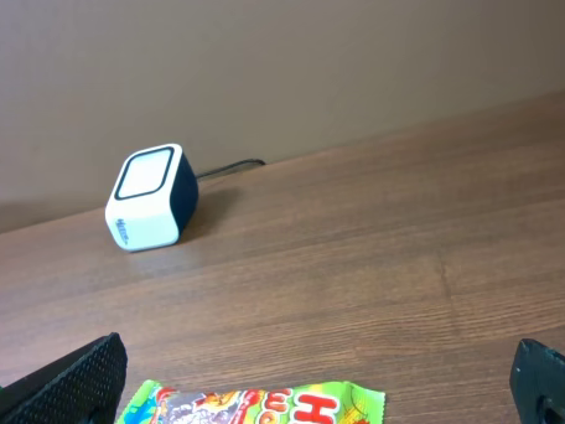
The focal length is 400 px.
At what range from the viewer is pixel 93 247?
575mm

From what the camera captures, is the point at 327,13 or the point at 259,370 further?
the point at 327,13

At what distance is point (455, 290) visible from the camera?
302 millimetres

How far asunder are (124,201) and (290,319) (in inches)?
10.97

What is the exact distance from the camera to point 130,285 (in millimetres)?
460

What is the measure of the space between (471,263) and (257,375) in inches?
7.57

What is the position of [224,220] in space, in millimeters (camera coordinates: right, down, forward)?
(-71, 10, 519)

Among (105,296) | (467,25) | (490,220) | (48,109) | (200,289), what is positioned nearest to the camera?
(490,220)

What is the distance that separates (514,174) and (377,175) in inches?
6.14

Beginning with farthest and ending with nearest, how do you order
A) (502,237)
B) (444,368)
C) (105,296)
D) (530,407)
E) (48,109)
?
1. (48,109)
2. (105,296)
3. (502,237)
4. (444,368)
5. (530,407)

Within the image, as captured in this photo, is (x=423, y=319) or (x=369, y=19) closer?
(x=423, y=319)

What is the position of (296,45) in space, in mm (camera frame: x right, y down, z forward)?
(20, -222, 532)

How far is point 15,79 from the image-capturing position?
593mm

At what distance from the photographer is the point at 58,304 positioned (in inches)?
18.77

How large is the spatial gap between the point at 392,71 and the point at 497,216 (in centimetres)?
27.2

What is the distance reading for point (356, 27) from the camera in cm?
51.3

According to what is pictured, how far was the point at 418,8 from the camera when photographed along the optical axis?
0.494m

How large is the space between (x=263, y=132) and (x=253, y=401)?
426 mm

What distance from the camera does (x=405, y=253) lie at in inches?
14.04

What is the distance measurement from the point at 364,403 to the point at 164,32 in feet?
1.655

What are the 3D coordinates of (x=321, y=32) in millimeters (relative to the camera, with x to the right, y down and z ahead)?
(52, -235, 522)

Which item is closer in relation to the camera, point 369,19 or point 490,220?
point 490,220

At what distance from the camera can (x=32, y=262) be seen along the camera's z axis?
1.951 feet
